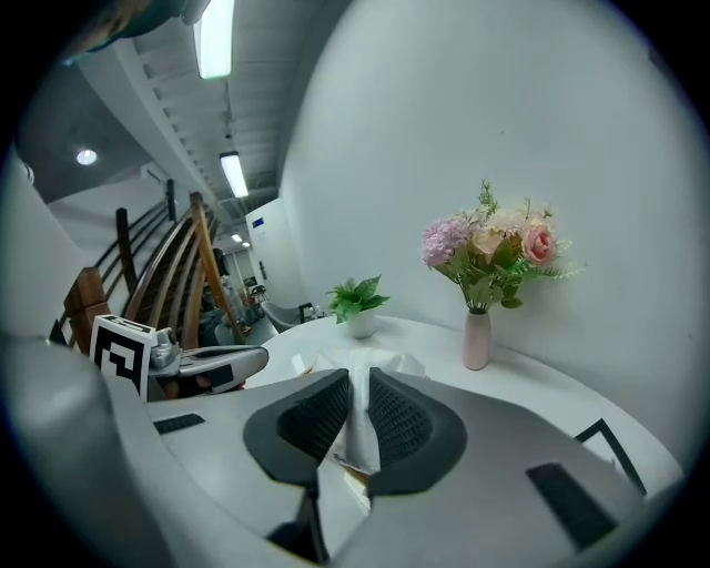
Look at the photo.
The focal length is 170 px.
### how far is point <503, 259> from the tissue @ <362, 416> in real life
9.8 in

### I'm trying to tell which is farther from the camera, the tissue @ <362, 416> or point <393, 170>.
Point <393, 170>

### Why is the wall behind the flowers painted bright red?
It isn't red; the wall behind the flowers is a plain pale white or grey.

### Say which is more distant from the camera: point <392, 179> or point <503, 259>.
Point <392, 179>

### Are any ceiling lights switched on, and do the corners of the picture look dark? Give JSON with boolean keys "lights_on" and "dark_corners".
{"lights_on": true, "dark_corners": true}

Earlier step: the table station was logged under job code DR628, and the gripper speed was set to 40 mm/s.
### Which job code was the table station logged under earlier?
Job code DR628

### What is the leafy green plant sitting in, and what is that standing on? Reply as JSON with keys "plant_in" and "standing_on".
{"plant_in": "white pot", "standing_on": "white table"}

